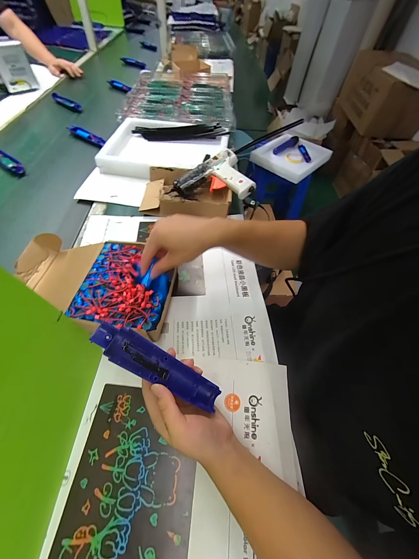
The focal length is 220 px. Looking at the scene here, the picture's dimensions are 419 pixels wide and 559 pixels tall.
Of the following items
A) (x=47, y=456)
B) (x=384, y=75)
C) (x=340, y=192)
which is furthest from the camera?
(x=340, y=192)

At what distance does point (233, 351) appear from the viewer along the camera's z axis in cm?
36.7

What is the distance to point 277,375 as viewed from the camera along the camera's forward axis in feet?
1.129

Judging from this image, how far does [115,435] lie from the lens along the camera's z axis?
0.297 meters

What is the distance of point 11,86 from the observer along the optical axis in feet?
2.827

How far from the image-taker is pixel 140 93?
879 mm

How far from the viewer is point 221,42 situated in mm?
1285

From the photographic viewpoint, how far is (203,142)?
2.368 feet

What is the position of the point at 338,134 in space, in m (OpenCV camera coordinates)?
(0.895, -1.009, 1.562)

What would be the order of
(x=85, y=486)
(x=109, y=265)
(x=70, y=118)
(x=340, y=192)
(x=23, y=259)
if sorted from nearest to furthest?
(x=85, y=486)
(x=109, y=265)
(x=23, y=259)
(x=70, y=118)
(x=340, y=192)

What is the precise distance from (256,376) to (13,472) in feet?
1.805

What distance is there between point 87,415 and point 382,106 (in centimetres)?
187.3

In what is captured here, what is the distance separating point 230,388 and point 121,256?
0.282 meters

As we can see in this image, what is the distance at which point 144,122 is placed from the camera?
734 mm

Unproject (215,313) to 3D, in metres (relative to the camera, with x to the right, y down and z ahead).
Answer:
(0.011, 0.061, 0.407)

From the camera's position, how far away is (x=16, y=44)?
0.809m

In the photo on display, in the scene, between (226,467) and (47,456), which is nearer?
(226,467)

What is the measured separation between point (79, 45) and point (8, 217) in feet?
4.666

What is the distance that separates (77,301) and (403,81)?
1759 millimetres

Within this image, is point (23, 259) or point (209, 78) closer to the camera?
point (23, 259)

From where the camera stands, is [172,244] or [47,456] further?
[47,456]

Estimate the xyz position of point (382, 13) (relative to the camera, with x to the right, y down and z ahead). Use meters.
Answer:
(0.900, -1.387, 1.169)

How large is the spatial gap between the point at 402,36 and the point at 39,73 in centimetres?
192.2
